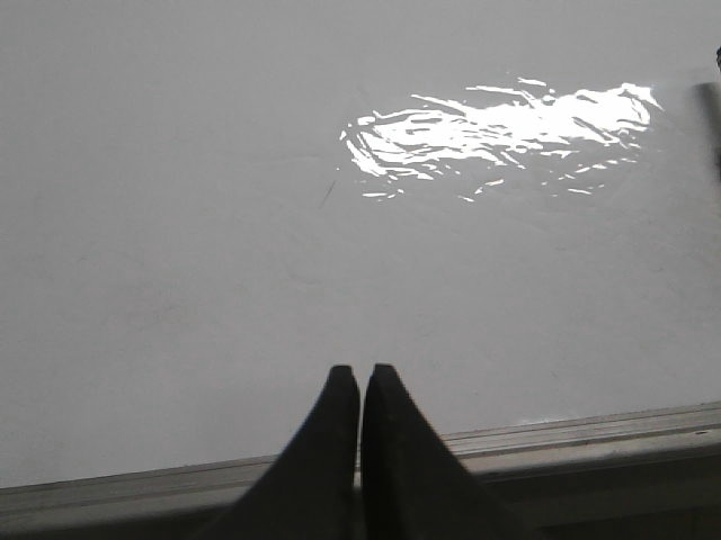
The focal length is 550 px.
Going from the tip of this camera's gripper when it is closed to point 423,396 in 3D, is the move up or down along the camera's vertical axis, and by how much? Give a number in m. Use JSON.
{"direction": "down", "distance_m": 0.036}

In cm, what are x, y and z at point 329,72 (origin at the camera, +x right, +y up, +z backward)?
(-1.8, 9.7, -31.0)

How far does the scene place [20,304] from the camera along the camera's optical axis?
26.7 centimetres

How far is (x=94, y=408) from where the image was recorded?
0.25 metres

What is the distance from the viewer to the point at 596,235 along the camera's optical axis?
11.01 inches

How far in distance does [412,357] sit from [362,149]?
0.11 metres

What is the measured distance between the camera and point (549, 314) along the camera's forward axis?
0.877 feet

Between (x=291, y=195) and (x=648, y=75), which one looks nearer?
(x=291, y=195)

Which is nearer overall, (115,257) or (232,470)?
(232,470)

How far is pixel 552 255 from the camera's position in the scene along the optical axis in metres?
0.28

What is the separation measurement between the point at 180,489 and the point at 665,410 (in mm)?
218

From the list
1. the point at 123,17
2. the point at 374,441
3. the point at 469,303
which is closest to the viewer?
the point at 374,441

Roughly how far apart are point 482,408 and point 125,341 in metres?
0.17

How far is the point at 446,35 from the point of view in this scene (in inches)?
12.49

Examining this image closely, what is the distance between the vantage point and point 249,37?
1.038 ft

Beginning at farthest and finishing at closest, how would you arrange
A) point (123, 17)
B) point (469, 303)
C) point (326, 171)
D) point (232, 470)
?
point (123, 17), point (326, 171), point (469, 303), point (232, 470)

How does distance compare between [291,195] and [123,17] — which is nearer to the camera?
[291,195]

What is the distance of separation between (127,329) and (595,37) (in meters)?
0.29

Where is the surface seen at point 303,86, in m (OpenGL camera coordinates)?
(-0.032, 0.089, -0.307)

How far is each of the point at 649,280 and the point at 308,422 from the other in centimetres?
23.7

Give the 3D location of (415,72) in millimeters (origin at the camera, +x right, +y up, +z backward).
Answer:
(30, 98, -310)

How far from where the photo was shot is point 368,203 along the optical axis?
0.938 ft

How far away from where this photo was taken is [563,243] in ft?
0.91

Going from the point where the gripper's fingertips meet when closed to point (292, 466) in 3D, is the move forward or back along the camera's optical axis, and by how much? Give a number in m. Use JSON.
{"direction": "back", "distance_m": 0.040}

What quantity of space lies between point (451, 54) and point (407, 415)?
264 millimetres

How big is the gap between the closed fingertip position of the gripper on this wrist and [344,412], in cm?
2.6

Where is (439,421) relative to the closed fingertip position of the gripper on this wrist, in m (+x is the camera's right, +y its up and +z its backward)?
(0.036, -0.046, -0.137)
